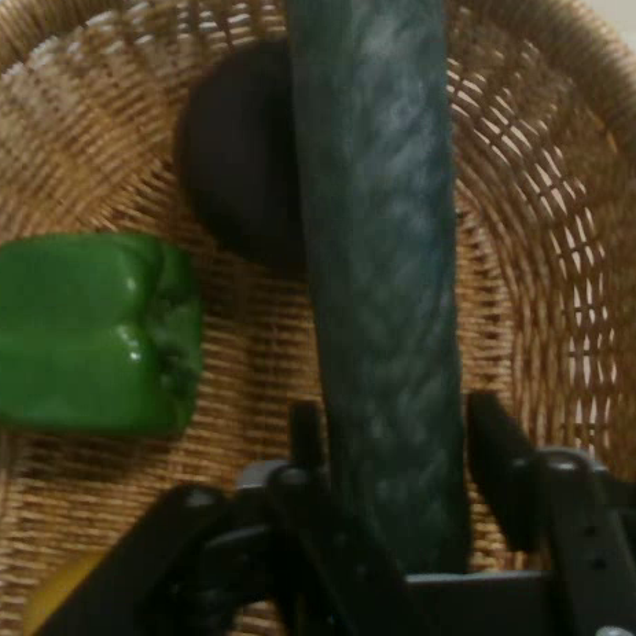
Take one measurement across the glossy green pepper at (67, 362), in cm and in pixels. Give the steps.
True span: about 6.1 cm
Opposite edges: (66, 432), (71, 234)
Span in the image = sqrt((71 - 66)^2 + (432 - 234)^2) = 198 px
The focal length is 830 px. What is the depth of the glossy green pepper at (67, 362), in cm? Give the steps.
Distance = focal length * true span / span in the image = 830 * 6.1 / 198 = 25.6 cm
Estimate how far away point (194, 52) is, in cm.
30.0
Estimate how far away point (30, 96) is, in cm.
29.8
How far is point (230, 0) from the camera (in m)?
0.288
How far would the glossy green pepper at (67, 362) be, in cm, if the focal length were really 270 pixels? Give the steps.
Distance = focal length * true span / span in the image = 270 * 6.1 / 198 = 8.3 cm
